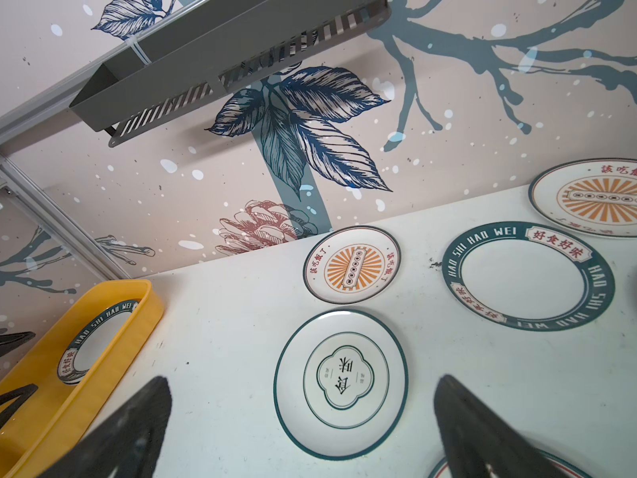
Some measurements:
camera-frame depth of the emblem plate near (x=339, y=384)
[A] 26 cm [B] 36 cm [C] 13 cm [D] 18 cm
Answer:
[B]
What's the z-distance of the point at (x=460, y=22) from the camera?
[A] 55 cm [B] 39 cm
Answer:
[B]
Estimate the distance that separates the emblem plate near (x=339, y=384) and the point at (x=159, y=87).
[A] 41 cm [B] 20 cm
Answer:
[A]
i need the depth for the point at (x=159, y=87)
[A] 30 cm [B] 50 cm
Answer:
[A]
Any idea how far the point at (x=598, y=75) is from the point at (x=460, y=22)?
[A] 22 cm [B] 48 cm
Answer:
[A]
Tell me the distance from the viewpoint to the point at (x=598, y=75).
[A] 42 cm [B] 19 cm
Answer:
[A]
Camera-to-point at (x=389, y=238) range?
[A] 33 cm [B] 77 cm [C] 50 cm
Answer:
[C]
